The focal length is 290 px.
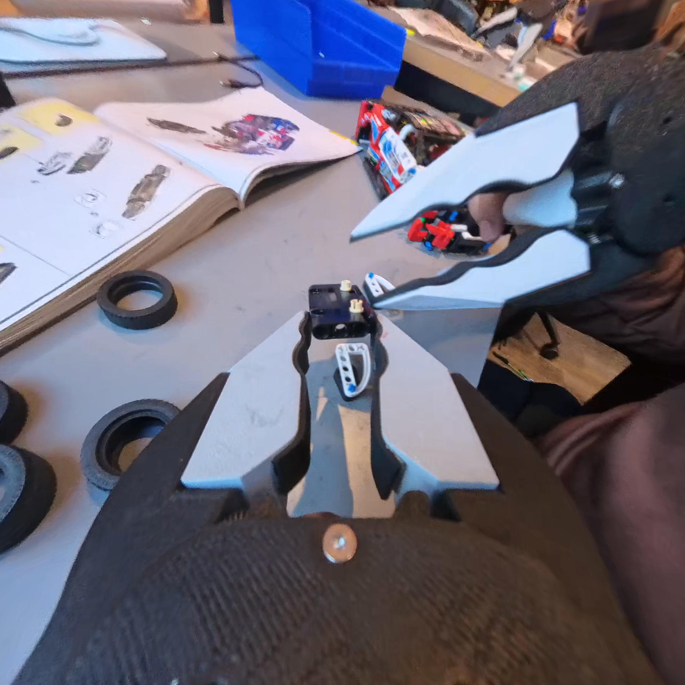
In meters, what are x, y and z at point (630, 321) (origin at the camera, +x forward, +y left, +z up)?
(0.243, -0.244, 0.018)

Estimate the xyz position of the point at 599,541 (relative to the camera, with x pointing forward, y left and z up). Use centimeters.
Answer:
(17.0, -15.2, -11.7)

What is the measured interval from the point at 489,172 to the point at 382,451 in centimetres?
12.4

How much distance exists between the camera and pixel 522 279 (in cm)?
13.7

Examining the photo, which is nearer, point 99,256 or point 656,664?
point 656,664

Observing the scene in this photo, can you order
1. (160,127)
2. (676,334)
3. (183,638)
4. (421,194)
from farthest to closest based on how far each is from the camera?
(160,127), (676,334), (421,194), (183,638)

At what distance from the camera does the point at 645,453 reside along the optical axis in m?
0.187

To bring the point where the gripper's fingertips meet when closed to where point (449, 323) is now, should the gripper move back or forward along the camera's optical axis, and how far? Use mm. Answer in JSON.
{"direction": "forward", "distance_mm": 110}

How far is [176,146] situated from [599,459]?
1.483 feet

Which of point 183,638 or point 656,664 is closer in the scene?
point 183,638

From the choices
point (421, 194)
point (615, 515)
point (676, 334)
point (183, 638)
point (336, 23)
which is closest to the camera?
point (183, 638)

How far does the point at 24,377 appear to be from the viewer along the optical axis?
15.7cm

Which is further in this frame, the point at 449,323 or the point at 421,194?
the point at 449,323

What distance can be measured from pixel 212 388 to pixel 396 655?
0.241ft

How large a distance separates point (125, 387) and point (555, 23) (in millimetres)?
3286

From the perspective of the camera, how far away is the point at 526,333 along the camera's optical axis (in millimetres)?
1342

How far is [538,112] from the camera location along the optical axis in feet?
0.382

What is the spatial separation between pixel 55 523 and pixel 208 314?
0.436ft

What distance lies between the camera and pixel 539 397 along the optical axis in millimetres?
336

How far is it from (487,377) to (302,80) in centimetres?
56.8

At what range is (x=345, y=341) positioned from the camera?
0.741 feet

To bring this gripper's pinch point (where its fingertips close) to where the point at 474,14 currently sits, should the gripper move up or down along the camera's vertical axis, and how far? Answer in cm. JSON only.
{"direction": "up", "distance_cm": 79.2}

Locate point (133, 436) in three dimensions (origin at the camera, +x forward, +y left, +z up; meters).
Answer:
(0.153, 0.111, -0.050)

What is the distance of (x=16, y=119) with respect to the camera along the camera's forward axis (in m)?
0.242

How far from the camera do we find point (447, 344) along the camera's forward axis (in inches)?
9.74

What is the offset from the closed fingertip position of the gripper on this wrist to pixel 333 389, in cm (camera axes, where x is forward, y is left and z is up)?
(4.6, 0.6, -4.7)

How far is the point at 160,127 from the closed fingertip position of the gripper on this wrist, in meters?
0.331
